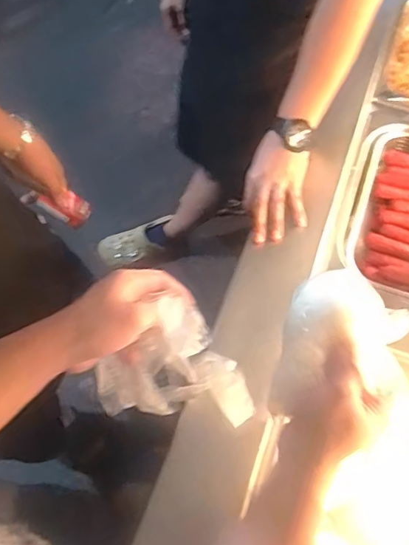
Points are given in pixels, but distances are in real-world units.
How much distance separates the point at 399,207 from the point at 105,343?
52.1 cm

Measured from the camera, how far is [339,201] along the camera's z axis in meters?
0.703

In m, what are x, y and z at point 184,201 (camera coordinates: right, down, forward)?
(-0.055, -0.206, 1.444)

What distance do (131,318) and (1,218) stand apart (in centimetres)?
21.5

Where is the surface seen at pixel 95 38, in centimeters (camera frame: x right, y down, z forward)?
(-43.7, -94.7, 202.3)

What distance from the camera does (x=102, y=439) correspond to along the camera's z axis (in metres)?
1.341

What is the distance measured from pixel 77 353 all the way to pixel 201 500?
25.0 cm

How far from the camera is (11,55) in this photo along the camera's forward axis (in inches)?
78.30

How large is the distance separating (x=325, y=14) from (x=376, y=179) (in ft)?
0.852

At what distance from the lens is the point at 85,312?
431 millimetres

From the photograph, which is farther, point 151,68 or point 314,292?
point 151,68

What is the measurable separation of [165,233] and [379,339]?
41.47 inches

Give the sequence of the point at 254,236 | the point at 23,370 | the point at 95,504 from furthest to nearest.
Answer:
1. the point at 95,504
2. the point at 254,236
3. the point at 23,370

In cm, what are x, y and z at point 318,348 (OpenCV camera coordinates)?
(10.8, 7.2, 46.3)

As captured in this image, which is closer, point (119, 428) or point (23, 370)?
point (23, 370)

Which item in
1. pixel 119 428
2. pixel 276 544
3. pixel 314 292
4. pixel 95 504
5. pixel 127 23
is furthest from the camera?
pixel 127 23

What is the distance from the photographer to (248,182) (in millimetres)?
714

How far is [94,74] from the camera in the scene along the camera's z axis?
194.0 cm

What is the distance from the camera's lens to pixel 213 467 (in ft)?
1.878

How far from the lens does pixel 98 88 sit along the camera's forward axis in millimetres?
1903

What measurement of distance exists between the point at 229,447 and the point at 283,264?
0.244 m

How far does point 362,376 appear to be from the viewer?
1.430 ft

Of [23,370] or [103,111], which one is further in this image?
[103,111]
